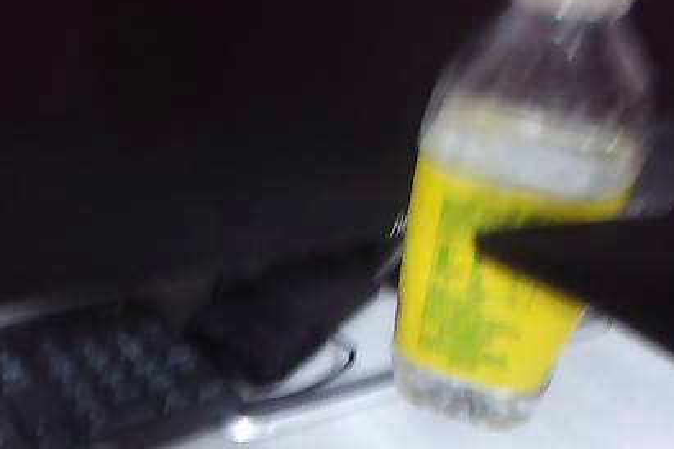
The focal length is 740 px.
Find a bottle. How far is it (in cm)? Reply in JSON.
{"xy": [537, 115], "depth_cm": 20.3}
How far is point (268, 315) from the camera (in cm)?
46.0
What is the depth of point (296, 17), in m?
0.352
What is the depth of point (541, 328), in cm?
24.5
